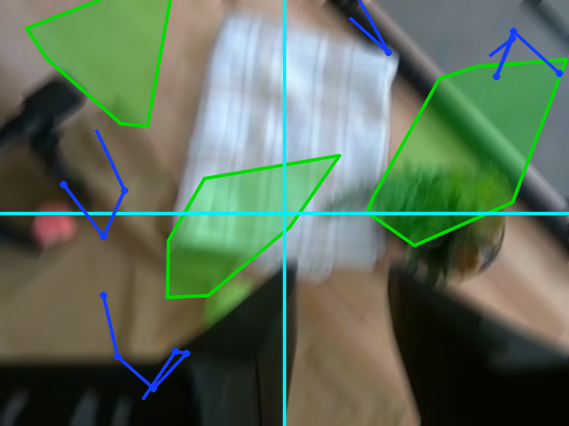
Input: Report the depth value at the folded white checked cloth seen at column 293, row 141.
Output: Approx. 15.4 in.
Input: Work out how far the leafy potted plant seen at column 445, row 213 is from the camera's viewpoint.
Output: Approx. 12.6 in.
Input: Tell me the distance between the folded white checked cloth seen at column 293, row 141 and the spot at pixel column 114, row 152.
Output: Approx. 7.0 in.
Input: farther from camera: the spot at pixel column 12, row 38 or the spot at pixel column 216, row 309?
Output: The spot at pixel column 12, row 38.
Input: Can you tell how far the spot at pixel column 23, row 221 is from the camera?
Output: Approx. 14.6 in.
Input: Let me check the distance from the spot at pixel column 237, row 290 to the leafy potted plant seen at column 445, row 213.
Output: Approx. 7.6 in.
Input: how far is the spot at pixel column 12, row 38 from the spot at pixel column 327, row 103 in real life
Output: Approx. 12.7 in.
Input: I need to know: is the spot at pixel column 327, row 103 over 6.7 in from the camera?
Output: Yes.
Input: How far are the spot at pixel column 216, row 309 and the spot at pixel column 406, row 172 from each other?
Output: Approx. 8.8 in.
